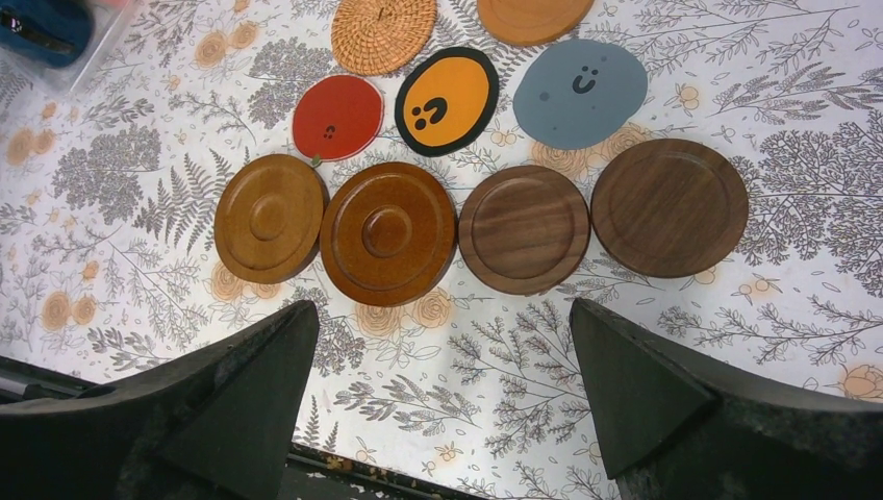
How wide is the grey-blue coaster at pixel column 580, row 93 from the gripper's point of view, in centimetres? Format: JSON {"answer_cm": 8.8}
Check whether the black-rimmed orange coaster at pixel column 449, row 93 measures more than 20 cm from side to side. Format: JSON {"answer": false}
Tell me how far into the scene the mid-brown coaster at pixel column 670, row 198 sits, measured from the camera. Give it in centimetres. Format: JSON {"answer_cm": 28.1}
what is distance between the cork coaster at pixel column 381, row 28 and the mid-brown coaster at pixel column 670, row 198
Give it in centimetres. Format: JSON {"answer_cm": 26.8}
